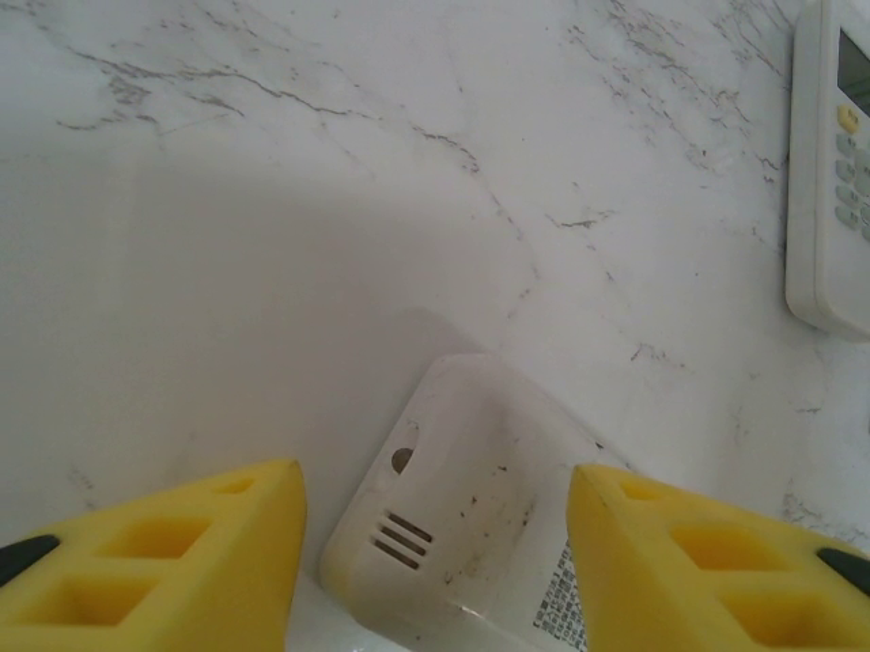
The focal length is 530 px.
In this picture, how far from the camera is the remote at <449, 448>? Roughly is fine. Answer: It's 96 millimeters away.
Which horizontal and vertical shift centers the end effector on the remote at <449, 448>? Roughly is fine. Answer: Approximately 2 millimeters to the right and 6 millimeters up.
